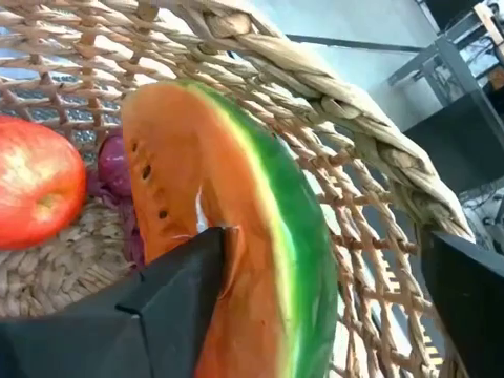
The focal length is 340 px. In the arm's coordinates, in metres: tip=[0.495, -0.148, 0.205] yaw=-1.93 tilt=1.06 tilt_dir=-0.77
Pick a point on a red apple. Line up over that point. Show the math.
Red apple: pixel (18, 181)
Spot straight below the gripper: (328, 247)
Error right in the image: about -0.100 m
Error up in the image: about 0.054 m
Image right, in the arm's axes = (cos(yaw), sin(yaw)) = (cos(-1.93), sin(-1.93)) = (-0.352, -0.936)
Image up, in the arm's axes = (-sin(yaw), cos(yaw)) = (0.936, -0.352)
Move = error right * image right + error up * image up = -0.100 * (-0.352, -0.936) + 0.054 * (0.936, -0.352) = (0.086, 0.075) m
Goal = tip + move = (0.495, -0.148) + (0.086, 0.075) = (0.581, -0.073) m
Distance to move = sqrt(0.086^2 + 0.075^2) = 0.114 m
Already lined up (within 0.02 m)? 0.114 >= 0.02, so no
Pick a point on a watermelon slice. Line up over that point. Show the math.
Watermelon slice: pixel (238, 227)
Spot straight below the gripper: (328, 247)
Error right in the image: about -0.029 m
Error up in the image: about 0.001 m
Image right, in the arm's axes = (cos(yaw), sin(yaw)) = (cos(-1.93), sin(-1.93)) = (-0.352, -0.936)
Image up, in the arm's axes = (-sin(yaw), cos(yaw)) = (0.936, -0.352)
Move = error right * image right + error up * image up = -0.029 * (-0.352, -0.936) + 0.001 * (0.936, -0.352) = (0.011, 0.027) m
Goal = tip + move = (0.495, -0.148) + (0.011, 0.027) = (0.506, -0.121) m
Distance to move = sqrt(0.011^2 + 0.027^2) = 0.029 m
Already lined up (within 0.02 m)? 0.029 >= 0.02, so no
